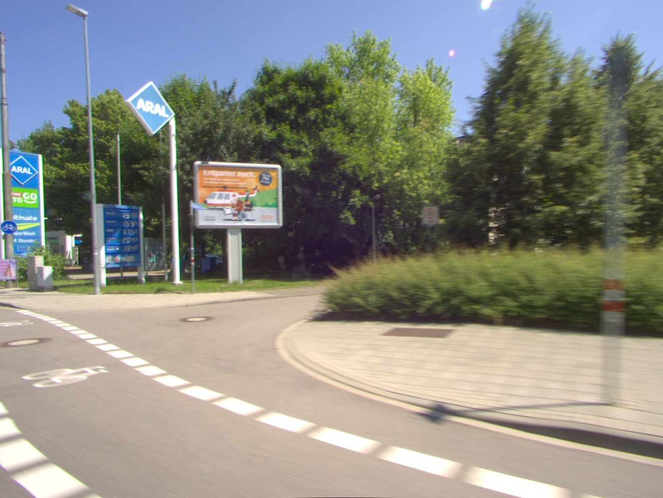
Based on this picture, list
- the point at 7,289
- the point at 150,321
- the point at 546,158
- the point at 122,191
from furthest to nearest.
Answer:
the point at 122,191, the point at 7,289, the point at 546,158, the point at 150,321

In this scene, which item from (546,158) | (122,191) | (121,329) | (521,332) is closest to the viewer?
(521,332)

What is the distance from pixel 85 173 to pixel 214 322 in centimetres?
3051

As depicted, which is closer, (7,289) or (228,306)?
(228,306)

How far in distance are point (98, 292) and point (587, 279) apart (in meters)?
15.9

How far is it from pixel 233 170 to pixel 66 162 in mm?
24954

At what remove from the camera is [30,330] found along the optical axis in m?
8.78

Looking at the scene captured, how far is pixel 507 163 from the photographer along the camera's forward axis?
11.4 metres

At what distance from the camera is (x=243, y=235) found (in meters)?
21.1

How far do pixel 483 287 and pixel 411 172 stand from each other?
15419mm

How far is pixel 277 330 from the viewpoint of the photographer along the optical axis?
28.6 feet

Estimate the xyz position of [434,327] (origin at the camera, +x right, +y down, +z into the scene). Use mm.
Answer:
(1964, 1424, 7651)

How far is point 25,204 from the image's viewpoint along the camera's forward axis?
22135 mm

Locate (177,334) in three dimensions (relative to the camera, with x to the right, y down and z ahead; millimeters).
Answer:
(-3088, 1648, 8237)

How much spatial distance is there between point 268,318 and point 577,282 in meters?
6.89

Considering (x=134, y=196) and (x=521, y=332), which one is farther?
(x=134, y=196)

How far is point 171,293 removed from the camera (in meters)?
15.6

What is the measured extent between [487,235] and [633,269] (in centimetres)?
576

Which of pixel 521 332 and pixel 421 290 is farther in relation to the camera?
pixel 421 290

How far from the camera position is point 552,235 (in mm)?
12274

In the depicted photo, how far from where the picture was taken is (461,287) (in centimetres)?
793

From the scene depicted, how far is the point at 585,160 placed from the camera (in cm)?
1090

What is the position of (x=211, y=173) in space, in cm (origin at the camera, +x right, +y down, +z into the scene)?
(-538, -325, 1849)
